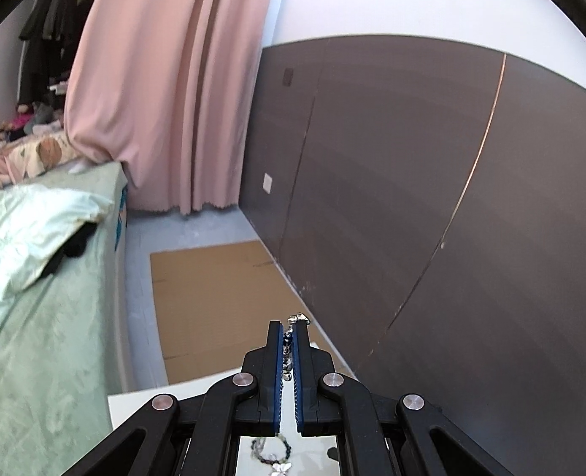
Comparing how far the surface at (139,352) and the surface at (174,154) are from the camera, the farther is the surface at (174,154).
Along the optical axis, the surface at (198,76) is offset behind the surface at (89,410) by 94 centimeters.
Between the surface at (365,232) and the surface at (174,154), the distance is 122 centimeters.
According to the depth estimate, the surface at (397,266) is 75 centimeters from the camera.
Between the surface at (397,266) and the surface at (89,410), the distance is 86 centimeters.
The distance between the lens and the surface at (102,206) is 70 centimeters.
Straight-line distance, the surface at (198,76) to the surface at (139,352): 144 centimeters.
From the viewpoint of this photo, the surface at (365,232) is 86 centimeters away.
